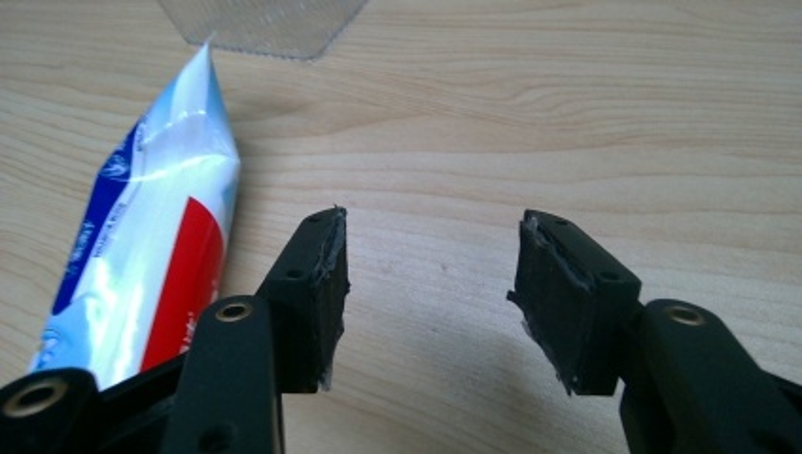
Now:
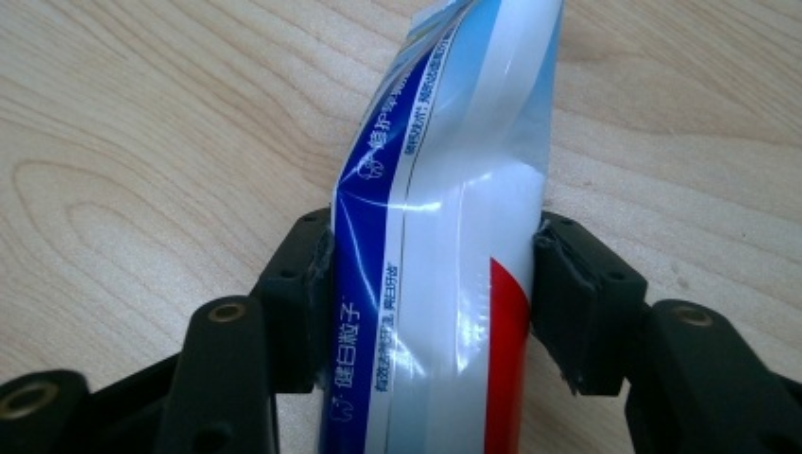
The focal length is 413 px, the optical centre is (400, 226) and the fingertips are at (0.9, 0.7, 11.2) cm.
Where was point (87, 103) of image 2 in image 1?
out of view
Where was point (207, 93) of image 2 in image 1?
[66, 189]
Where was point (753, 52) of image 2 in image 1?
[386, 81]
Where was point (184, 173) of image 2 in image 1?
[43, 233]
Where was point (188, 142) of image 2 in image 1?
[49, 216]
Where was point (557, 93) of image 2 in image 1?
[272, 131]
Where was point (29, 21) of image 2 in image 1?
out of view
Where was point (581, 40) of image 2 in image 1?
[286, 104]
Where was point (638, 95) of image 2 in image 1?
[321, 119]
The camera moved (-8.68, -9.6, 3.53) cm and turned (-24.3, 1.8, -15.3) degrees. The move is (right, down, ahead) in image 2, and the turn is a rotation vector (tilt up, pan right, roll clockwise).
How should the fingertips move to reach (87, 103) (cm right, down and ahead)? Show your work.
Same point in image 1: out of view, so can't triangulate
Estimated depth: about 12.2 cm
Right of the camera = (x - centre x) * depth / focal length = (87 - 400) * 12.2 / 413 = -9.2 cm
Down from the camera = (y - centre y) * depth / focal length = (103 - 226) * 12.2 / 413 = -3.6 cm
From the fingertips = (right, down, depth) - fingertips = (-9.2, -3.6, 12.2) - (0.9, 0.7, 11.2) = (-10.1, -4.3, 1.0) cm
Between the fingers? no
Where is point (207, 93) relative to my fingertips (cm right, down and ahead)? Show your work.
Same point in image 1: (66, 189)
Lens distortion: small
Corrected for the turn = (66, 189) rotated by (24.3, -1.8, 15.3) degrees = (25, -128)
Shift in y = -128 - 93 = -221 px
Pixels from centre = -128 - 226 = -354 px
Depth = (focal length * move down - pixels from centre * move ahead) / shift = (413 * (-9.6) - (-354) * 3.53) / (-221) = (-3964.8 - (-1249.62)) / (-221) = -2715.18 / (-221) = 12.3 cm
Right of the camera = (x - centre x) * depth / focal length = (207 - 400) * 12.3 / 413 = -5.7 cm
Down from the camera = (y - centre y) * depth / focal length = (93 - 226) * 12.3 / 413 = -4.0 cm
From the fingertips = (right, down, depth) - fingertips = (-5.7, -4.0, 12.3) - (0.9, 0.7, 11.2) = (-6.6, -4.7, 1.1) cm
Between the fingers? no
